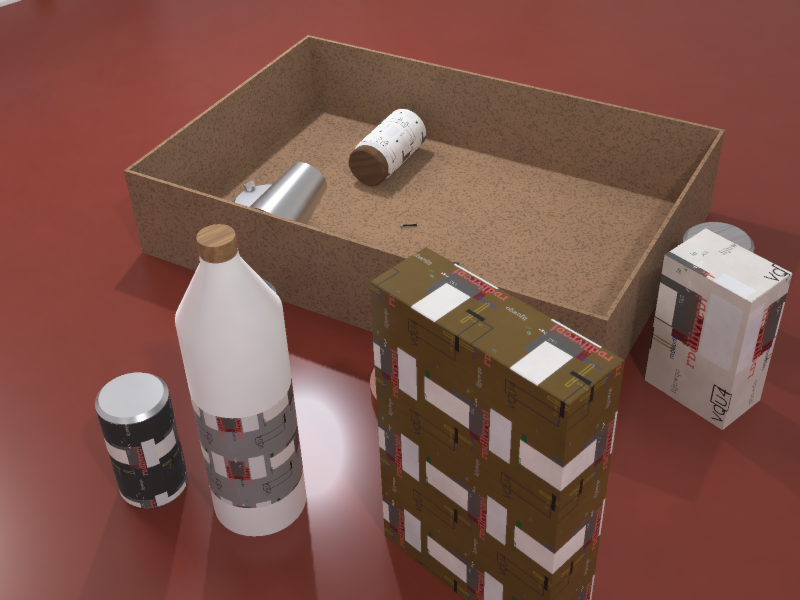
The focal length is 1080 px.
Prompt: How wide is the jar, for grasping purposes? Round it.
Response: 6 centimetres

Prompt: Compute the real length of the can at (142, 439). Round it.
Response: 13 centimetres

Prompt: Estimate the can at (142, 439)'s real width, not how big it looks in the image. Round it.
Response: 6 centimetres

Prompt: What is the length of the box at (715, 326) at its widest or tallest, whichever is longer? Round it.
Response: 18 centimetres

Prompt: Could a parallel gripper set to 5.6 centimetres close around the box at (715, 326)?
Response: no

Prompt: How far from the camera would you say the jar is? Round it.
Response: 141 centimetres

Prompt: Between the box at (715, 326) and the can at (142, 439), what's the distance? Round it.
Response: 54 centimetres

